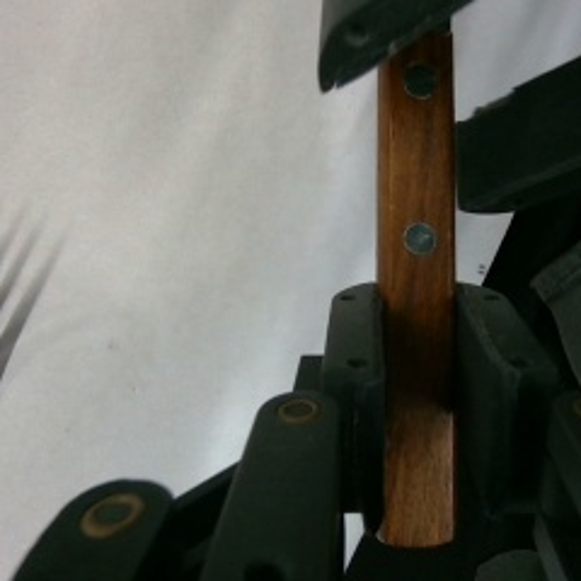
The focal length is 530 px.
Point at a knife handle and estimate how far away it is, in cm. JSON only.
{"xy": [417, 301], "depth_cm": 8.7}
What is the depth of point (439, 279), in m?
0.087
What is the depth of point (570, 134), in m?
0.100
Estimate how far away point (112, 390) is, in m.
0.144
